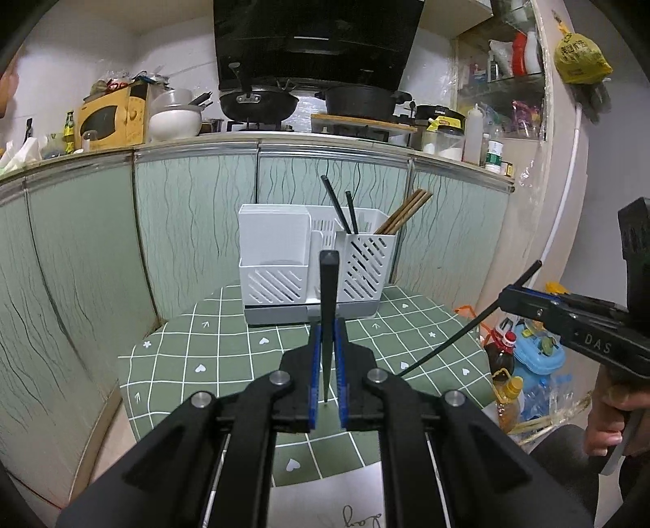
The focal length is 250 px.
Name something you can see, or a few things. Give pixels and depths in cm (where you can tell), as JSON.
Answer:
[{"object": "black chopstick", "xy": [328, 312], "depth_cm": 10.4}, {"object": "white utensil holder", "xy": [313, 264]}]

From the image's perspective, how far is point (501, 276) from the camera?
2.591 ft

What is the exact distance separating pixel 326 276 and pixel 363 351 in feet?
0.110

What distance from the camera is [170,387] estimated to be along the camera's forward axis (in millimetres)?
254

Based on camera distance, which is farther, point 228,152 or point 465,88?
point 465,88

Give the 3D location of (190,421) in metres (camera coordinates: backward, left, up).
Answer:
(-0.055, 0.039, -0.044)

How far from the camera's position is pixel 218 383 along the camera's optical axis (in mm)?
282

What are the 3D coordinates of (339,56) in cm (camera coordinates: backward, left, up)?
(-82.6, -6.6, 96.5)

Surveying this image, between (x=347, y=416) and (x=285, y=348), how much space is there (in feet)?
1.007

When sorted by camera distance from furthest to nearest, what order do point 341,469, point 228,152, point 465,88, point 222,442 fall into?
point 465,88, point 228,152, point 341,469, point 222,442

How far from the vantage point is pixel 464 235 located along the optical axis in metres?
0.773

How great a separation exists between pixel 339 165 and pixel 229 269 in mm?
481

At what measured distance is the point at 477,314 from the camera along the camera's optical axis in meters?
0.925

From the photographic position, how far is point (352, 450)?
0.222m

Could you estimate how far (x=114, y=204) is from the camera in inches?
21.71

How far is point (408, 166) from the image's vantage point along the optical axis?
2.219ft

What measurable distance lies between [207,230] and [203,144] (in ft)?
0.894
